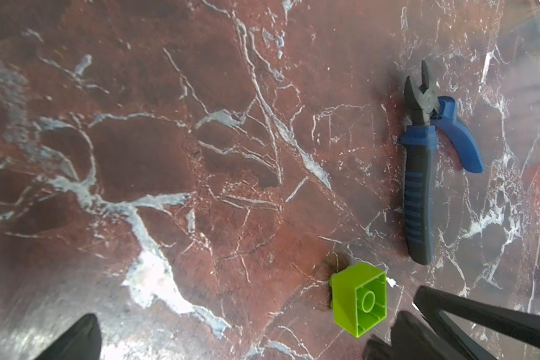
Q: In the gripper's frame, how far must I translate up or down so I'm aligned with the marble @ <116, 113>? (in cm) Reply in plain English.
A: Move the gripper 4.7 cm up.
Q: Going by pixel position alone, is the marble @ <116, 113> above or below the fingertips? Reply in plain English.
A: The marble @ <116, 113> appears above the fingertips in the picture.
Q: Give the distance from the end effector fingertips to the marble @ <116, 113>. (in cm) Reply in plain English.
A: Estimated at 9.3 cm.
